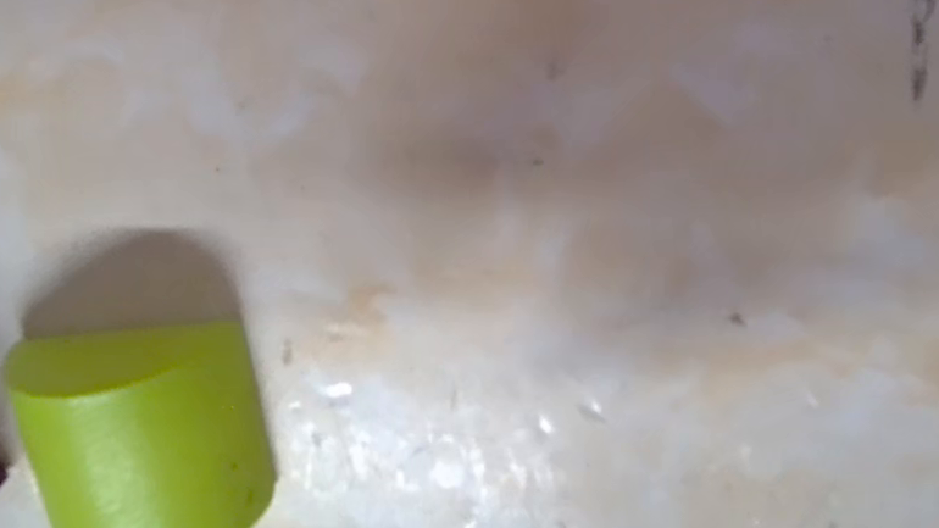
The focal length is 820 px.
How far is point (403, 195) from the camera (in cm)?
11.1
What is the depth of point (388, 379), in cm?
11.9
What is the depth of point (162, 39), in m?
0.108
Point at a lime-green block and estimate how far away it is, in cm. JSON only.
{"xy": [137, 410], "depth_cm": 10.7}
